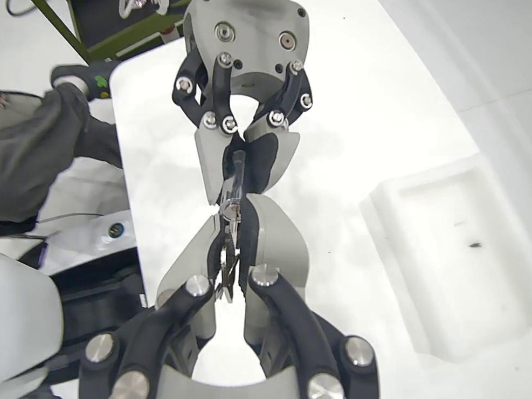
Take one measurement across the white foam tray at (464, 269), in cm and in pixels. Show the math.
Real size ~ 25.8 cm
Edges: (426, 171), (493, 344)
Size in the image = sqrt((493 - 426)**2 + (344 - 171)**2) = 186 px
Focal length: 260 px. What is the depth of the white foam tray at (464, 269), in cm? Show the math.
Depth = focal length * real size / size in the image = 260 * 25.8 / 186 = 36.1 cm
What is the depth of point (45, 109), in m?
0.605
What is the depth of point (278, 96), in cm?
16.0
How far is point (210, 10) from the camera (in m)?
0.135
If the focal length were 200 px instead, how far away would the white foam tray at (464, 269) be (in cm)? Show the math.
Depth = focal length * real size / size in the image = 200 * 25.8 / 186 = 27.7 cm
